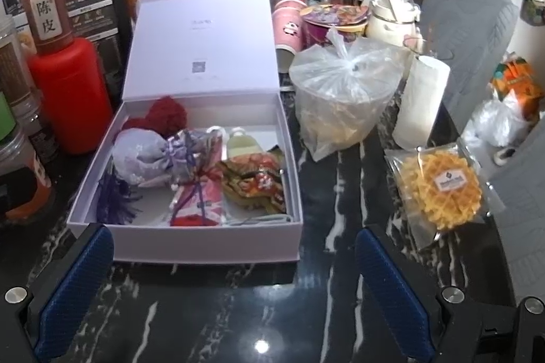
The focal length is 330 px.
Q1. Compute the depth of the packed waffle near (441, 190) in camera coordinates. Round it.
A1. 28 cm or so.

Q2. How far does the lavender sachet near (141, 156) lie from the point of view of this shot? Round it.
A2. The camera is 31 cm from the lavender sachet near (141, 156).

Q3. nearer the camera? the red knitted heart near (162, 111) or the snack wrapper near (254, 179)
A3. The snack wrapper is closer.

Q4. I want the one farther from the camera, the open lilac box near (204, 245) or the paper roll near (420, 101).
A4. The paper roll is deeper.

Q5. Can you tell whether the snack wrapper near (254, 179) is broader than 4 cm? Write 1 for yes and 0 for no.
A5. 1

